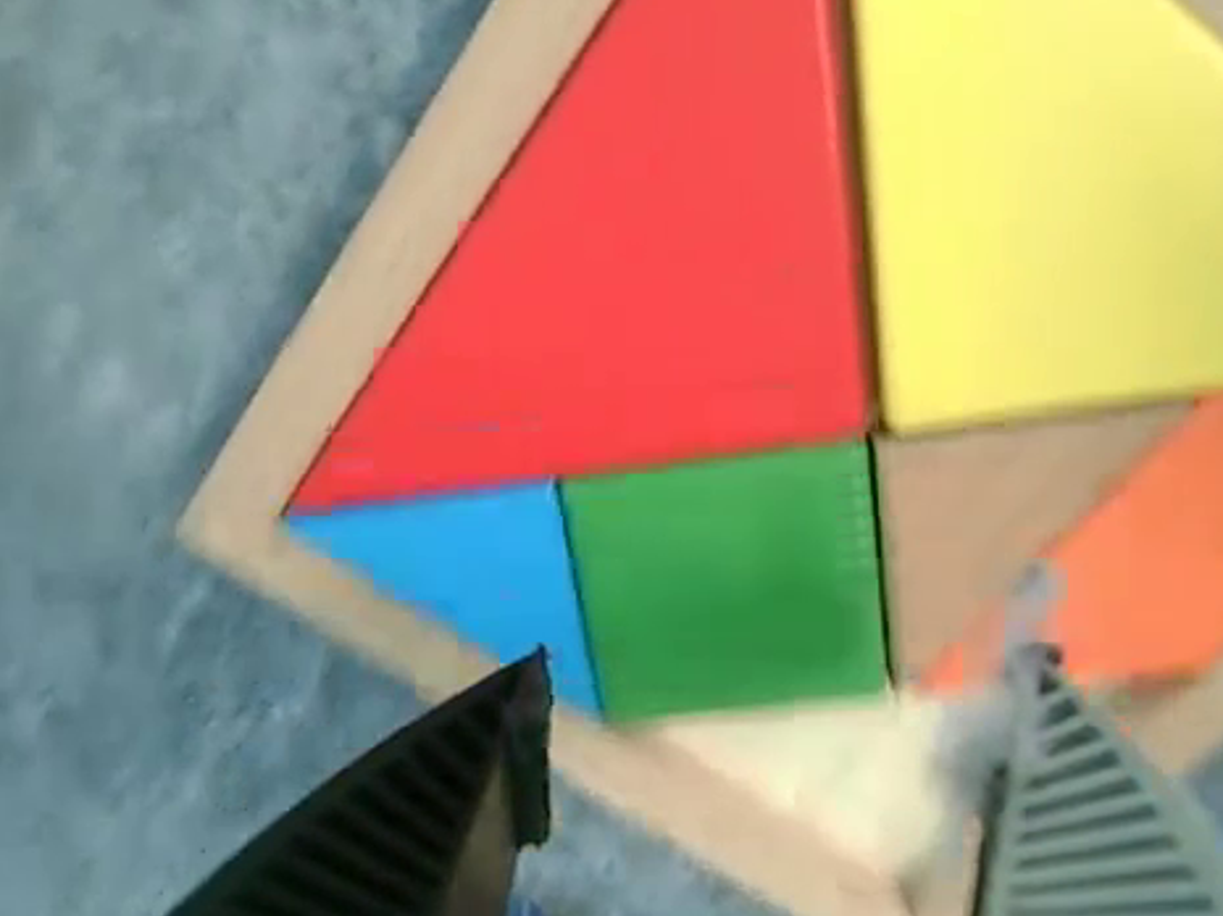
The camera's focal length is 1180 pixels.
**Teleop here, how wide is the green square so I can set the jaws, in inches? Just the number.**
1.4

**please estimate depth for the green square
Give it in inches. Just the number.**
5.5

